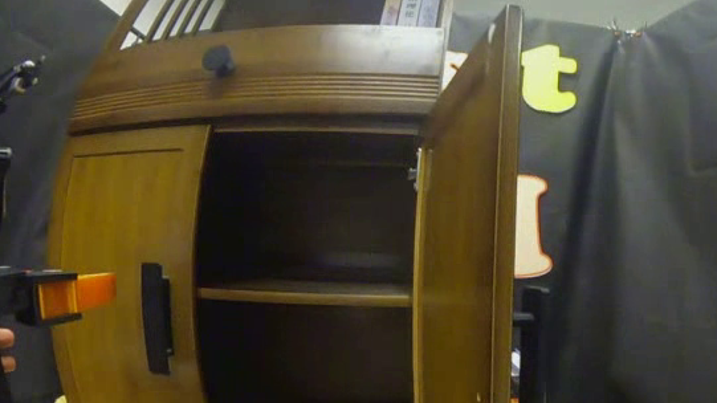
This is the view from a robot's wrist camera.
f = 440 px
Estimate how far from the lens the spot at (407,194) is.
80.2 cm
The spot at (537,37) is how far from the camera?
126.6 cm
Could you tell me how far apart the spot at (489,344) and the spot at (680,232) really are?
80.2 cm
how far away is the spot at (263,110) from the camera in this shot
51.4 cm
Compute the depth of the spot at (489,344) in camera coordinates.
19.5 cm
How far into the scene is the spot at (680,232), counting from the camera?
71.3 cm
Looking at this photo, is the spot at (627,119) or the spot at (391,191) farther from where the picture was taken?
The spot at (627,119)
